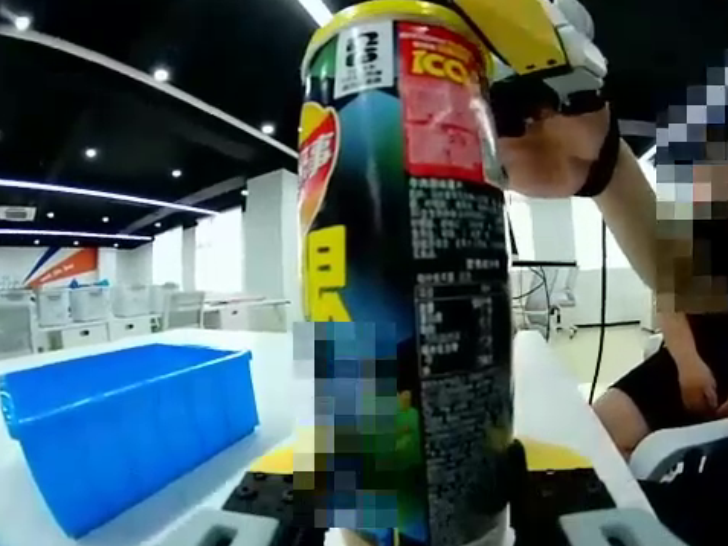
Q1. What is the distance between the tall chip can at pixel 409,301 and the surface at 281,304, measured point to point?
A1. ~4.04 metres

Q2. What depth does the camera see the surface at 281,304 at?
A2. ~3.95 metres

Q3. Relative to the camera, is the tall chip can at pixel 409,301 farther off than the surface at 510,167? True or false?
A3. false

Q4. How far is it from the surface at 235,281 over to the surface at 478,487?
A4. ~5.80 metres

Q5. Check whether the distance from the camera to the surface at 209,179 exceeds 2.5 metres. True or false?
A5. true

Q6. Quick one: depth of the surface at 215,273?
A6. ~5.57 metres

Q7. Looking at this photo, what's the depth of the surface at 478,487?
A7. ~0.07 metres

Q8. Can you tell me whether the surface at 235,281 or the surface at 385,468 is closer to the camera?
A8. the surface at 385,468

